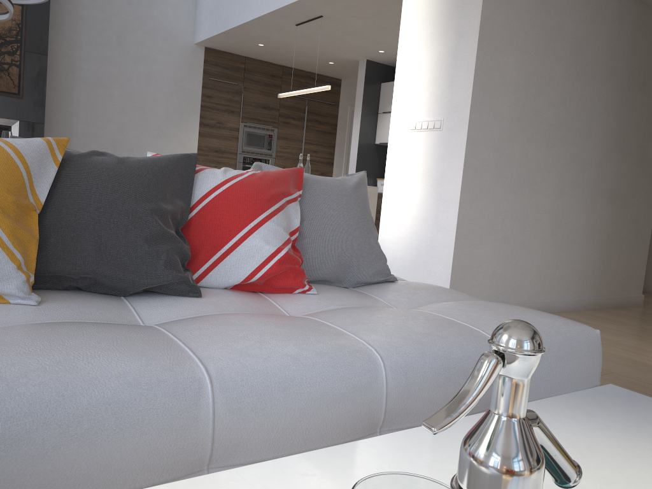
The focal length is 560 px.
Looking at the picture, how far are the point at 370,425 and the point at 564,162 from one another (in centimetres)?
353

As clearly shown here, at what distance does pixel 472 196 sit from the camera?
3664 mm

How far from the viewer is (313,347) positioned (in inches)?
47.8

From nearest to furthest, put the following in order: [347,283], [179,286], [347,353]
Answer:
[347,353], [179,286], [347,283]

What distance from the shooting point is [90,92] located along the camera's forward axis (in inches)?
264

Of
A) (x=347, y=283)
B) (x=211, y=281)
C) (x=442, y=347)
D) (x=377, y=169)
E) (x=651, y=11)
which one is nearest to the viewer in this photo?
(x=442, y=347)

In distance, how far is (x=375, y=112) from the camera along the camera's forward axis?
747 cm

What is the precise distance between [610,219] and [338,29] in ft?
11.1

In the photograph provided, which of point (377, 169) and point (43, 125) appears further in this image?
point (377, 169)

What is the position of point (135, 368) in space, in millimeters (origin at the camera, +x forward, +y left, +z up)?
(991, 334, -217)

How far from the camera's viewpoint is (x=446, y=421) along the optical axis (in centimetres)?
21

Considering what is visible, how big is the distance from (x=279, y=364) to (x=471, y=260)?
2821 mm

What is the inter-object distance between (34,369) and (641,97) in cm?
508

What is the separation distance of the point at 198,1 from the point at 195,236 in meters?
6.48

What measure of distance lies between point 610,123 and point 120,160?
162 inches

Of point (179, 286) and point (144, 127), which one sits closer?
point (179, 286)

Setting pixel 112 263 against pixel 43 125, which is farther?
pixel 43 125

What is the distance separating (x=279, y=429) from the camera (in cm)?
109

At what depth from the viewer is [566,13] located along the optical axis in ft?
13.0

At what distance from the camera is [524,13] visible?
372 centimetres

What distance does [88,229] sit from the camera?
1455 mm

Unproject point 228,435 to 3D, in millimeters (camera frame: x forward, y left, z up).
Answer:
(1035, 178, -351)

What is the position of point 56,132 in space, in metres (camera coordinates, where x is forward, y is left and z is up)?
(6.56, 3.13, 1.31)
